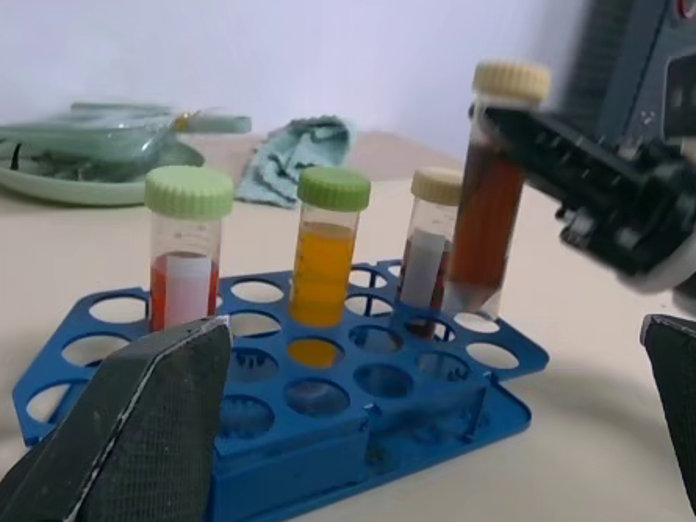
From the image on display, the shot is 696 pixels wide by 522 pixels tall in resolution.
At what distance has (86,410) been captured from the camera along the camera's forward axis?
0.069 m

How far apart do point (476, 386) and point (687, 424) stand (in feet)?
0.659

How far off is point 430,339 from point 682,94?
0.171 m

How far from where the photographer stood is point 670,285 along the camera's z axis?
0.885ft

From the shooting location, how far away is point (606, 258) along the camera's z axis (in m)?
0.271

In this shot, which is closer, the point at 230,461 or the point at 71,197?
the point at 230,461

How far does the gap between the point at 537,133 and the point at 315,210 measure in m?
0.103

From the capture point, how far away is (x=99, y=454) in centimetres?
6.2

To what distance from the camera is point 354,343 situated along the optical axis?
0.315 meters

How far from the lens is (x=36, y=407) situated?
24.6 cm

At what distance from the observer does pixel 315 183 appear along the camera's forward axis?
0.923 feet

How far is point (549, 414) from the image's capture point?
338mm

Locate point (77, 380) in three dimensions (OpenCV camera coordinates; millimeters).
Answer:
(-105, 47, 244)

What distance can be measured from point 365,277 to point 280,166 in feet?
0.943

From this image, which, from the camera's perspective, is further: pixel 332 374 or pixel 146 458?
pixel 332 374

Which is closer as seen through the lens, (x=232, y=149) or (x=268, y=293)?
(x=268, y=293)

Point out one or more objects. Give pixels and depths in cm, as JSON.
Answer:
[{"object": "pale-capped tube", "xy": [432, 239], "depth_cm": 33.2}]

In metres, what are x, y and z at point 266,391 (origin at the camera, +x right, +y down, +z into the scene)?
(-0.033, 0.054, 0.255)
